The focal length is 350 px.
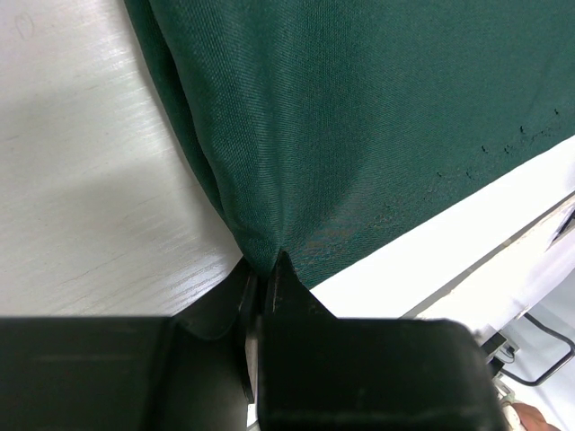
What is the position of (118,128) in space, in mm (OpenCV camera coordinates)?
(-42, -23, 91)

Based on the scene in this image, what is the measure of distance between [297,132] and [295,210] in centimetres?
3.4

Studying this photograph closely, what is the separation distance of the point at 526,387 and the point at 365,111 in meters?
2.180

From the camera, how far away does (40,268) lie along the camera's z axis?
0.334ft

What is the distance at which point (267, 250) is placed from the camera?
0.131m

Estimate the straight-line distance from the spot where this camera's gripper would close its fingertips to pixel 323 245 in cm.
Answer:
3.1

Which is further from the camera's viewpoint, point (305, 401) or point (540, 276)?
point (540, 276)

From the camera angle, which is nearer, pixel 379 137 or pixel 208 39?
pixel 208 39

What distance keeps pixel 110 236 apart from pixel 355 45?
0.101 metres

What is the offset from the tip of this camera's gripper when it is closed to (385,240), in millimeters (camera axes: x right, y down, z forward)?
(63, -5, 45)

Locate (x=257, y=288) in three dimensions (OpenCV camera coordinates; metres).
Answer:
(-0.008, 0.023, 0.116)

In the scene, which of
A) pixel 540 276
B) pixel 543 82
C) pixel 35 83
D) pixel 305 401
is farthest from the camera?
pixel 540 276

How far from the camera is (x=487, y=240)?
33.6 centimetres

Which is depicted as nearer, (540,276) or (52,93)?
(52,93)

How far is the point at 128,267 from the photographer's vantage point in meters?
0.119

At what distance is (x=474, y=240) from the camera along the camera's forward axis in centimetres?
31.5

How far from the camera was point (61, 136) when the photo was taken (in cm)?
8.4

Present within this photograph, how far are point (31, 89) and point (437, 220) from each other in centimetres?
23.2

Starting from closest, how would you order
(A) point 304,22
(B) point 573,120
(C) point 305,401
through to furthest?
(C) point 305,401
(A) point 304,22
(B) point 573,120

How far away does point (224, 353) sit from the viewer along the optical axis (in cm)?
6.1

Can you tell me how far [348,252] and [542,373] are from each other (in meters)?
2.086

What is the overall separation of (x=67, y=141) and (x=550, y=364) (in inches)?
86.55

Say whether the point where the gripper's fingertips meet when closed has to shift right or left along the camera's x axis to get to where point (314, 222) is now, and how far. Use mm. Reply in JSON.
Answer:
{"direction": "right", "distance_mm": 20}

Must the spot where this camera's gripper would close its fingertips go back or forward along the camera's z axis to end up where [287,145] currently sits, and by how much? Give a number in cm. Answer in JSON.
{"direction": "back", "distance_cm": 2.5}

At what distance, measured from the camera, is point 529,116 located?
21.9cm

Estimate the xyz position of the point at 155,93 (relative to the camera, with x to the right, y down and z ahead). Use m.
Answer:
(-0.032, -0.032, 0.091)

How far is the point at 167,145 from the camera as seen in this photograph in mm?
101
